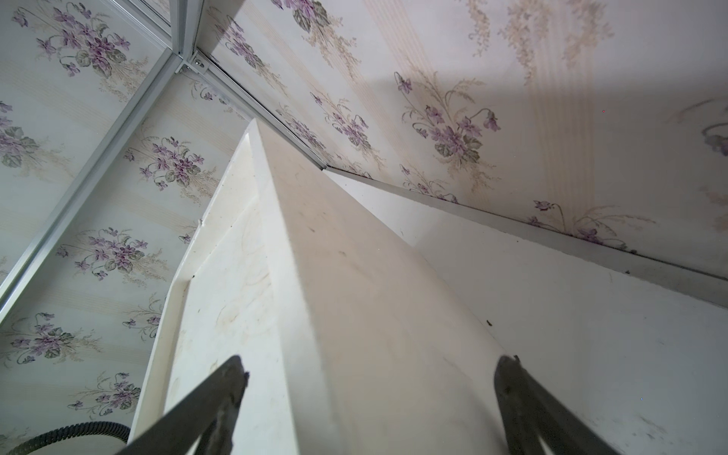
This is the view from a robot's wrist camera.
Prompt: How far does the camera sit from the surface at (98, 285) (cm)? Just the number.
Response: 58.6

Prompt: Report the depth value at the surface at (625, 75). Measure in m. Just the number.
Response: 0.148

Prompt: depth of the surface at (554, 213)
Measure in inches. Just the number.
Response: 11.3

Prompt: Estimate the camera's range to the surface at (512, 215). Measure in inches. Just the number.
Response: 13.4

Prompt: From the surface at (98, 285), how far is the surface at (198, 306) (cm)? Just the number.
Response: 57.6

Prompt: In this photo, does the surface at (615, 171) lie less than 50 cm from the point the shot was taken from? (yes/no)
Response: Yes.

